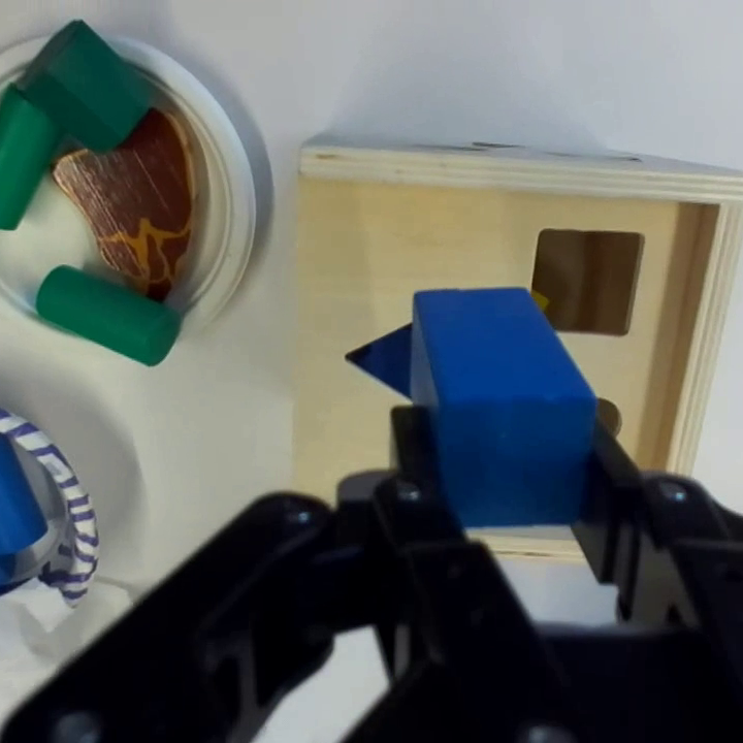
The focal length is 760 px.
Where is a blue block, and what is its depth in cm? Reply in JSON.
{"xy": [508, 413], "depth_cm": 14.3}
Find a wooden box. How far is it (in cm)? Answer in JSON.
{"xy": [348, 248], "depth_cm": 24.1}
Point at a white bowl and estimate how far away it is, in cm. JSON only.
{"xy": [236, 207], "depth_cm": 35.6}
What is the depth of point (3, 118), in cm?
33.3
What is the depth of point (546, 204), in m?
0.234
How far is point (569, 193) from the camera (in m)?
0.226
